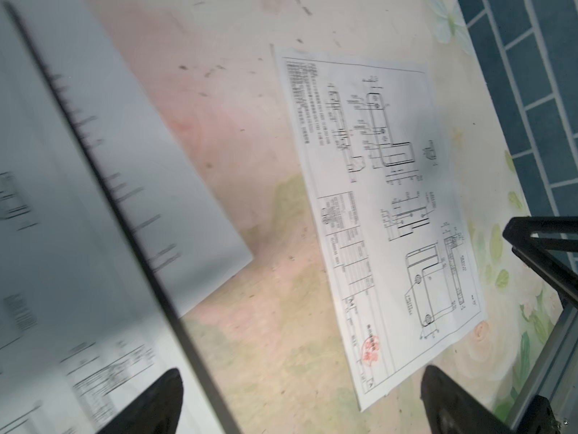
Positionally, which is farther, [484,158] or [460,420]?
[484,158]

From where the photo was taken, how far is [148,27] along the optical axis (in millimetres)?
173

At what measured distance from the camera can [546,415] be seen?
28.4 centimetres

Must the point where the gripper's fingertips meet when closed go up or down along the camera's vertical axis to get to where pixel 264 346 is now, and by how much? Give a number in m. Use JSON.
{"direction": "down", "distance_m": 0.029}

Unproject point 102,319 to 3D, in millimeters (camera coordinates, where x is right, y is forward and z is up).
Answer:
(-103, 135, -53)

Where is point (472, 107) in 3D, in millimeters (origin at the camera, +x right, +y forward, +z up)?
(253, 330, 139)

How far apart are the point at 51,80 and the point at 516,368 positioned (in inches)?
20.76

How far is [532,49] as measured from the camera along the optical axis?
0.354 meters

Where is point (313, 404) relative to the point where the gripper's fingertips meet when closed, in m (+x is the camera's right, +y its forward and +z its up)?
(0.015, 0.085, -0.077)

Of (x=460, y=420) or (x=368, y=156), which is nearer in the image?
(x=460, y=420)

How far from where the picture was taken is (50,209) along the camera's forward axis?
136 mm

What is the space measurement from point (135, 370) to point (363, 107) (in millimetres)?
265

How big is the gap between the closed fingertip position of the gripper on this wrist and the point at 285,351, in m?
0.091

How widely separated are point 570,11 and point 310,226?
0.450 m

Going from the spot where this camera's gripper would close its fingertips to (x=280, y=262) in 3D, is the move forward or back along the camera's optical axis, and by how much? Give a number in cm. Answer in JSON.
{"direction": "forward", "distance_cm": 9.3}

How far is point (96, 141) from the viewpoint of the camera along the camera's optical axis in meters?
0.150

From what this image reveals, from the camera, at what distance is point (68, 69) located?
151 millimetres

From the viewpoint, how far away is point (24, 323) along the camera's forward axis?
12.3cm

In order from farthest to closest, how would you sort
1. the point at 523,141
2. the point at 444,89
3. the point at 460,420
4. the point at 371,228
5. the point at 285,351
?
the point at 523,141 > the point at 444,89 > the point at 371,228 > the point at 285,351 > the point at 460,420

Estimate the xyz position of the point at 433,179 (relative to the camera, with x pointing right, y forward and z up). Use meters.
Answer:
(0.167, 0.273, 0.039)

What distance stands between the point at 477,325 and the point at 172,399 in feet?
1.087

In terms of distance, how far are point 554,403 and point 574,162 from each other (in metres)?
0.330

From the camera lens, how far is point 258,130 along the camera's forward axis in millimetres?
193

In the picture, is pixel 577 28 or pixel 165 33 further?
pixel 577 28

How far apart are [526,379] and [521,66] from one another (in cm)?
42.8

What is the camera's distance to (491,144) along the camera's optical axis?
0.339 m

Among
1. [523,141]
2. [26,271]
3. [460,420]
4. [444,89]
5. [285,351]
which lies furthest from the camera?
[523,141]
